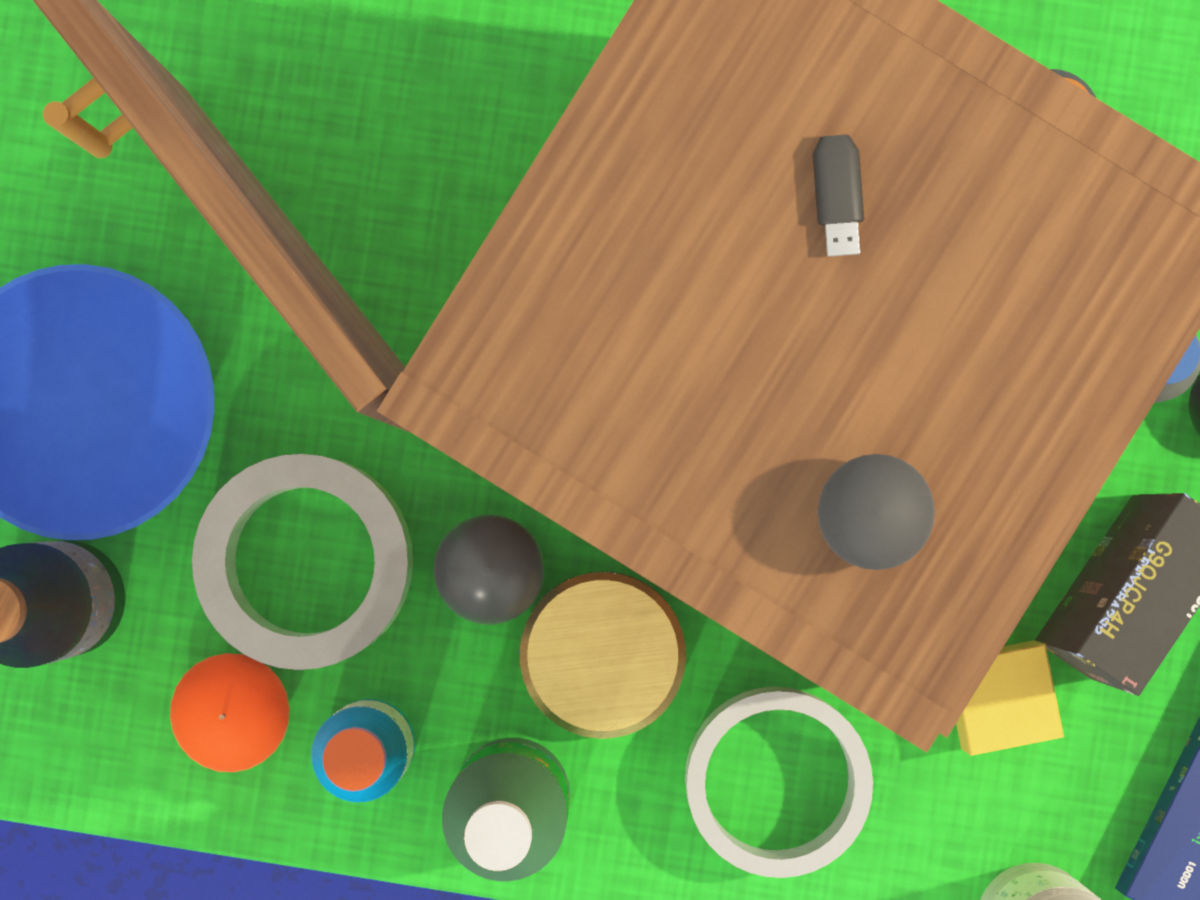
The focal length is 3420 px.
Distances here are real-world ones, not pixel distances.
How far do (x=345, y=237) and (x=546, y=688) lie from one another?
25.8 centimetres

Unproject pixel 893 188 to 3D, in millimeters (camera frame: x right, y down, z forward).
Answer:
(110, -98, 1281)

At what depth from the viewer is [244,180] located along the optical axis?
1552 millimetres

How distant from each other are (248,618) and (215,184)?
48.7 centimetres

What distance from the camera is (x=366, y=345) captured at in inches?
56.73

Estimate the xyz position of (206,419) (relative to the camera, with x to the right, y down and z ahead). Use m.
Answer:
(-0.200, -0.016, 1.741)

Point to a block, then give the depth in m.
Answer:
(1012,703), 1.729 m

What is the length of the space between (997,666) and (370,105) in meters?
0.43

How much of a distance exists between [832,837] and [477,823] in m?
0.25

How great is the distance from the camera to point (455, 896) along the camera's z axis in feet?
7.95

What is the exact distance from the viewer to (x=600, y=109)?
50.46 inches

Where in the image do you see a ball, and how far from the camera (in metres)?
(876, 511), 1.236 metres

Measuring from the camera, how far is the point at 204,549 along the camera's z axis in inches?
68.19

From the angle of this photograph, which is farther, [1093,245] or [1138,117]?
[1138,117]

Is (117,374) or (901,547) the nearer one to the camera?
(901,547)

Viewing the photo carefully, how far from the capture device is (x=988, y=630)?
4.192ft

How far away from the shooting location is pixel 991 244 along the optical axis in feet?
4.20

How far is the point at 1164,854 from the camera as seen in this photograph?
1738mm
